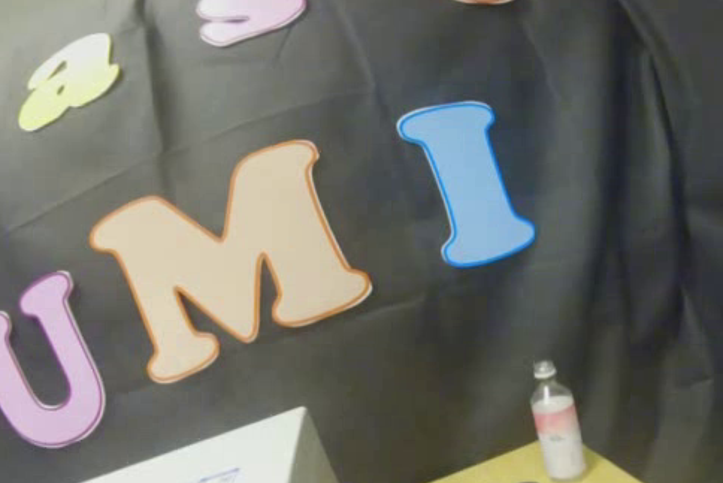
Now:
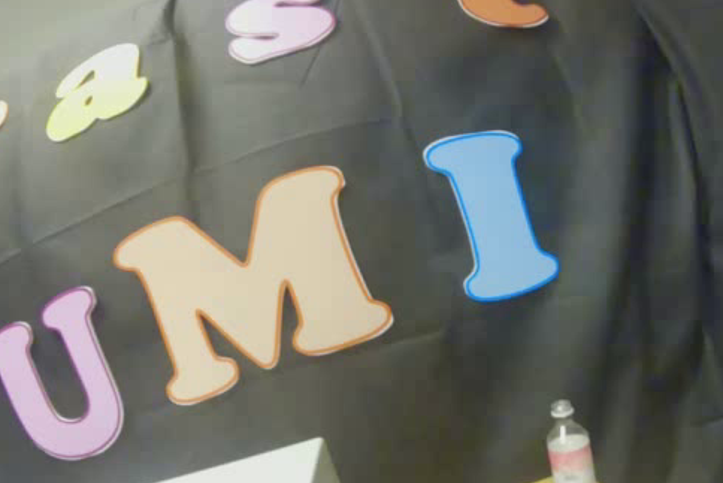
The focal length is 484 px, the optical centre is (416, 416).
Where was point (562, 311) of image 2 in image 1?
[541, 275]
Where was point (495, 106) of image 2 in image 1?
[467, 79]
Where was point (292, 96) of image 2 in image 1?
[264, 75]
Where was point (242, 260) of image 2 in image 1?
[219, 236]
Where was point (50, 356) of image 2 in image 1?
[29, 343]
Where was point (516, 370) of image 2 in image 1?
[497, 334]
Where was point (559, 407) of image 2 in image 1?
[541, 368]
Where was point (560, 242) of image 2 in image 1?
[536, 208]
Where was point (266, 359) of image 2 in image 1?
[246, 332]
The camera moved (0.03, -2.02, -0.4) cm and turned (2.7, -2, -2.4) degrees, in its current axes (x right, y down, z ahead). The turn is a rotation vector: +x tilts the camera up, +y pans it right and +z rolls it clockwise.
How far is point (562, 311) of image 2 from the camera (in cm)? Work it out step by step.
Match in image 1: (541, 275)
Lens distortion: too large to triangulate
Estimated depth ≈ 74.2 cm
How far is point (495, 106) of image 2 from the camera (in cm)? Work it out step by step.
Match in image 1: (467, 79)
Lens distortion: too large to triangulate
Estimated depth ≈ 62.3 cm
